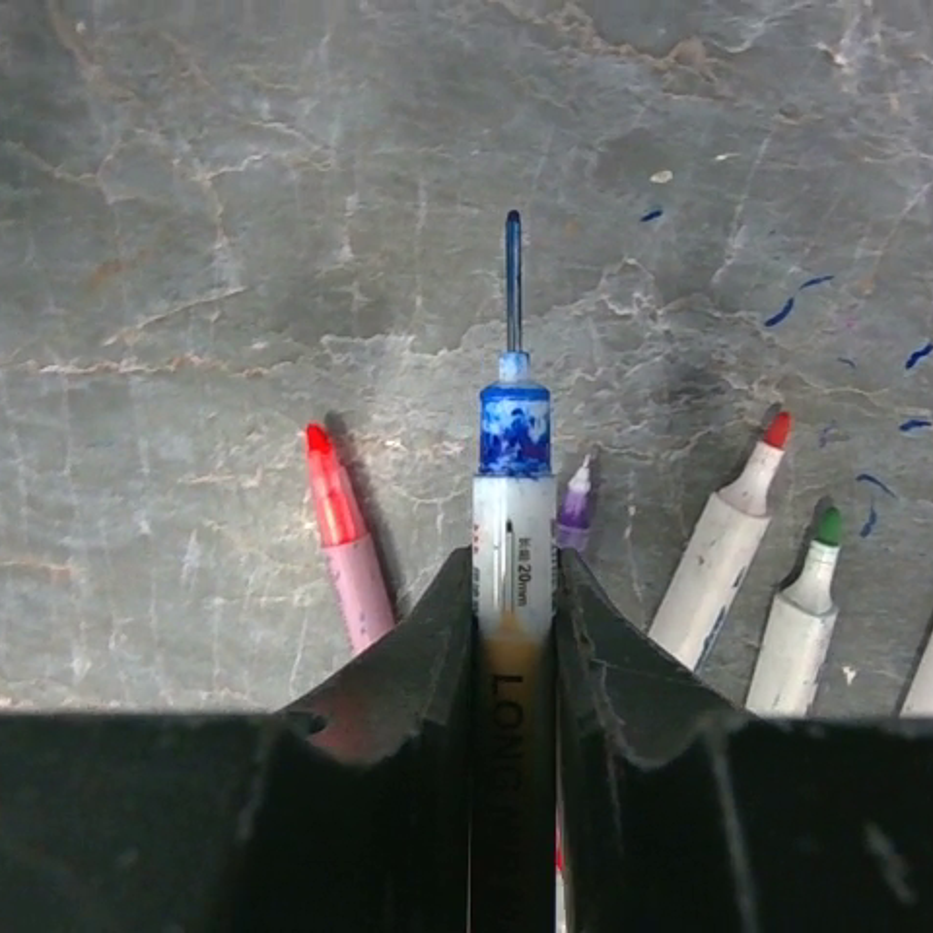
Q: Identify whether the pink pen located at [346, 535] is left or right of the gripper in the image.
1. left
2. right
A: 1.
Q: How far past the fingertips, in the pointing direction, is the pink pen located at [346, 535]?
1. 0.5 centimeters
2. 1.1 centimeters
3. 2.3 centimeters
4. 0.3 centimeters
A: 3.
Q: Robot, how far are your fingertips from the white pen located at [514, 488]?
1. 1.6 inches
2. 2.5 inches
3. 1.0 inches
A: 1.
